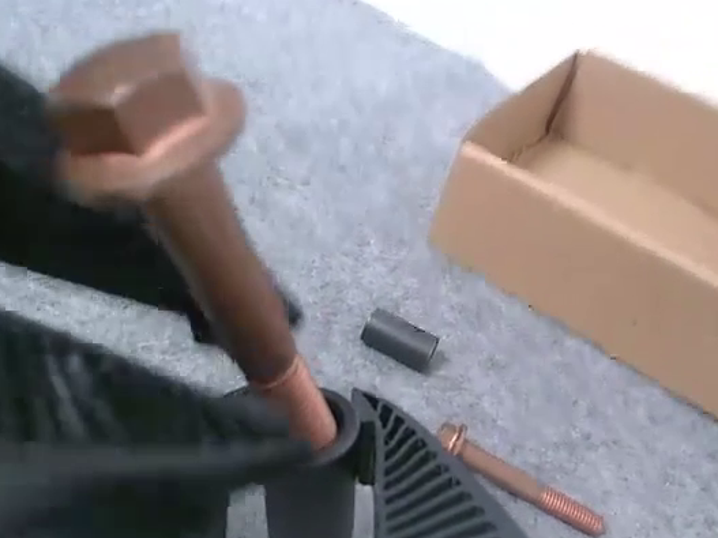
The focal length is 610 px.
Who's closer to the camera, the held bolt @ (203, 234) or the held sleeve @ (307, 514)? held bolt
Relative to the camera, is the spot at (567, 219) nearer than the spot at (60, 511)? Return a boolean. false
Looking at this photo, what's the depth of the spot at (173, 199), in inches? 2.9
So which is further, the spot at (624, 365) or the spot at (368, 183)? spot at (368, 183)
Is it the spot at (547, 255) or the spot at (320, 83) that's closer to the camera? spot at (547, 255)
